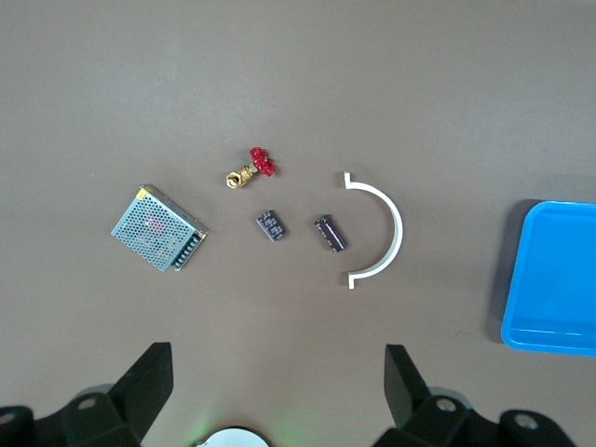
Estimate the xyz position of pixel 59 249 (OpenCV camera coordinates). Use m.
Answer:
(-0.438, 0.039, 0.648)

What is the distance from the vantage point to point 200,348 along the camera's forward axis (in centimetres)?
68.2

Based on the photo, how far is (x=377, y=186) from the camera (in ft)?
1.979

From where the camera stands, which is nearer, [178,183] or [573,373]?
[178,183]

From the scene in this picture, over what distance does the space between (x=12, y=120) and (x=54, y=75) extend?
108 millimetres

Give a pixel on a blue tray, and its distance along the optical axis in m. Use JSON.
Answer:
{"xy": [521, 279], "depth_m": 0.626}

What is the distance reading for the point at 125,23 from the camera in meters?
0.561

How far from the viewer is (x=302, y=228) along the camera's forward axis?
0.624 meters

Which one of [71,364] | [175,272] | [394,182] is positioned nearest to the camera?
[394,182]

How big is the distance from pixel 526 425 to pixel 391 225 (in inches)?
21.04

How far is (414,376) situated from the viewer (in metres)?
0.123

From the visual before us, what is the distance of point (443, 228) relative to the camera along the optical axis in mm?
615

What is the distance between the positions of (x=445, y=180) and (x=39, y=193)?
2.292 feet

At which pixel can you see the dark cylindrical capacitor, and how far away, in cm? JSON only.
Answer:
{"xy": [330, 233], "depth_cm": 59.5}

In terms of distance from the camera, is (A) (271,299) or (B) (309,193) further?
(A) (271,299)

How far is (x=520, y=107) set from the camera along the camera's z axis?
56.8cm

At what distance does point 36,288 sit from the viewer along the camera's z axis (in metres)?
0.666

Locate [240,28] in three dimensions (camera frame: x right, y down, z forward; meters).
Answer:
(-0.094, -0.309, 0.557)

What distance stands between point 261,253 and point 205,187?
14.9 centimetres
